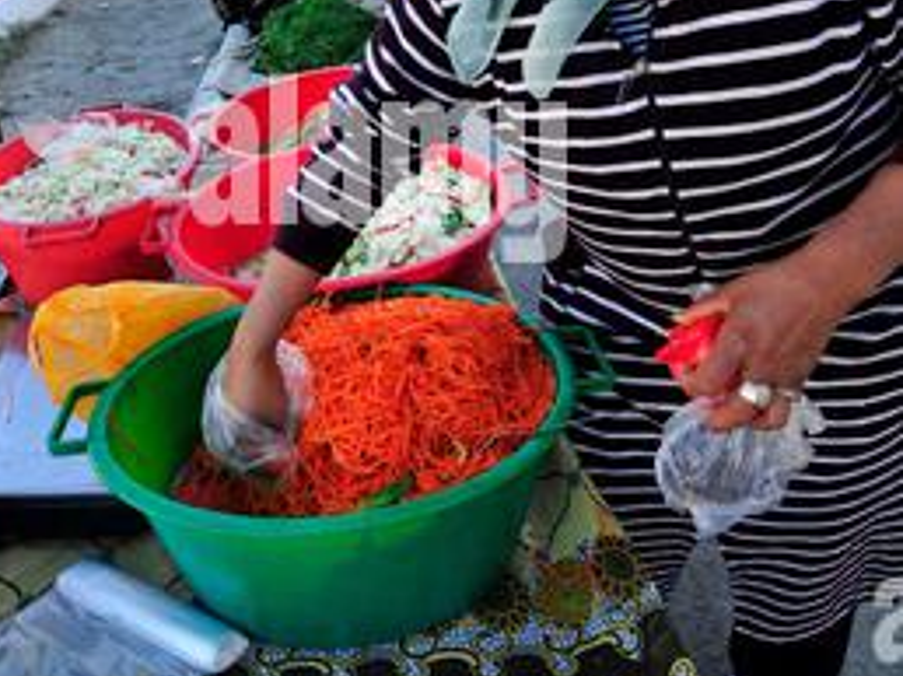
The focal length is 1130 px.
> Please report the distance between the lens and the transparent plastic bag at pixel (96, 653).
~988 millimetres.
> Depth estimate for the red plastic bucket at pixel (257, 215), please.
~1547 millimetres.
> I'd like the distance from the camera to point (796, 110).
~939 millimetres.
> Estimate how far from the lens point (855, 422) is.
~1143 millimetres.
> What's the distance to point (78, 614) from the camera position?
~1020 millimetres.
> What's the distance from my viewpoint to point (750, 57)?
~919 millimetres.
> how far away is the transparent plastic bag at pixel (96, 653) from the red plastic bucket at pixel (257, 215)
~682 millimetres.
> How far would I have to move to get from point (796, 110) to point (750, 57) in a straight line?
~64 millimetres.
